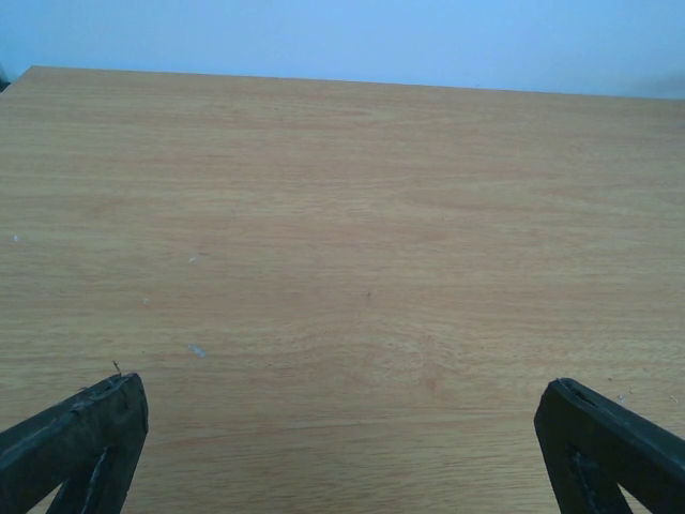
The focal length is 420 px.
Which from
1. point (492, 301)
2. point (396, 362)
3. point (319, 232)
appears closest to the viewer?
point (396, 362)

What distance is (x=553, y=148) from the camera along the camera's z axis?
36.0 centimetres

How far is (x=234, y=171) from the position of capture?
297 millimetres

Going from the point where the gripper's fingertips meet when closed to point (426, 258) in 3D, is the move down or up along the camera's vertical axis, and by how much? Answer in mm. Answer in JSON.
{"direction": "up", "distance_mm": 31}

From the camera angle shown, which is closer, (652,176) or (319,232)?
(319,232)

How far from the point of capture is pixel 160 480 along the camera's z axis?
15.7 centimetres

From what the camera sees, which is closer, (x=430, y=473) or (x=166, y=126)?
(x=430, y=473)

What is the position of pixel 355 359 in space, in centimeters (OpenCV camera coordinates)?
(0.8, 5.0, 20.1)

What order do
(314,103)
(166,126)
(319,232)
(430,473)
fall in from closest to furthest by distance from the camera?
1. (430,473)
2. (319,232)
3. (166,126)
4. (314,103)

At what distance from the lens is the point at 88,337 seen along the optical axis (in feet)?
0.644

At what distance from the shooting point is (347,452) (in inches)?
6.69

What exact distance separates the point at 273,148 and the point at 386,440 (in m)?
0.228

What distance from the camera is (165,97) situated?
364 mm

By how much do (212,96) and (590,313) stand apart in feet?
1.107

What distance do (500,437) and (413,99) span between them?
0.320 meters

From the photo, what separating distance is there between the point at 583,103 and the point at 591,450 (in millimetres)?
454

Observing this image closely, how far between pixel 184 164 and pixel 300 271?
0.130 metres

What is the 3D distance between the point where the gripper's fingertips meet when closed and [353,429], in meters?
0.091

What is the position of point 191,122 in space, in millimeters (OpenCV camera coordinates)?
(-120, -106, 339)

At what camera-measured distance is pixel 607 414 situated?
73 millimetres

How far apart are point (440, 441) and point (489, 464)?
21 mm

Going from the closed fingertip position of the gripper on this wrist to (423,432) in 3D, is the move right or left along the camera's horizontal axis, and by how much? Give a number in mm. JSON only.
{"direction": "right", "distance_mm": 35}

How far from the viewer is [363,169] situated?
31.2 cm

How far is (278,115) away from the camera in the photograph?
359 mm

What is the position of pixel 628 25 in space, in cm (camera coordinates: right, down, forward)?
(27.9, -22.0, 40.1)

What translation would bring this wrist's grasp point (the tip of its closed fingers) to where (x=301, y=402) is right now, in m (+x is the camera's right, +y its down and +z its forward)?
(-0.017, 0.031, 0.088)

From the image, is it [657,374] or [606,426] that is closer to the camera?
[606,426]
